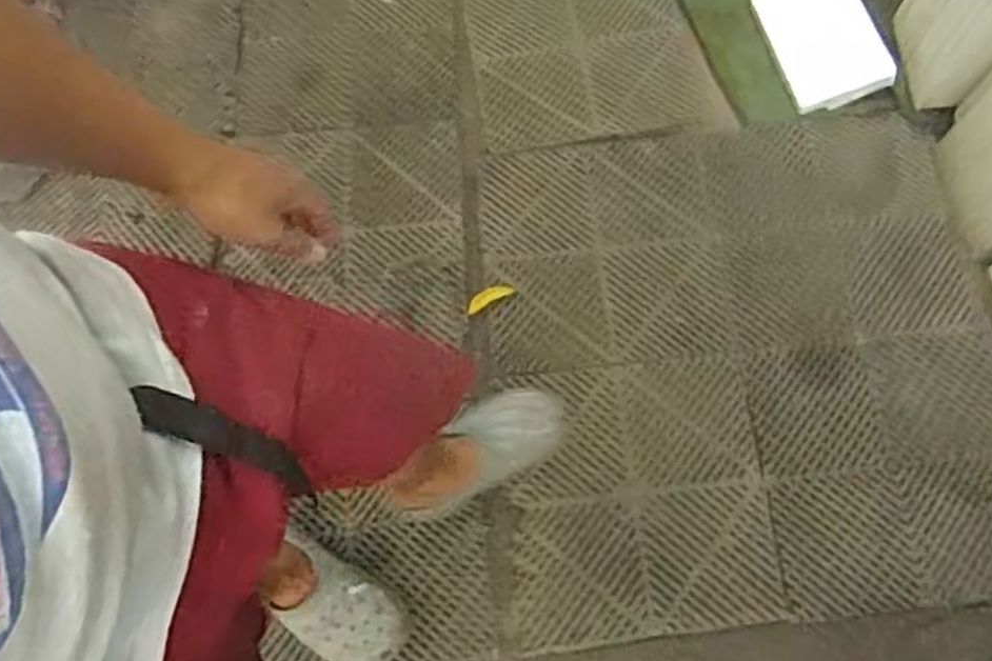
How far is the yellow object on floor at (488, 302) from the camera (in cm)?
141.9
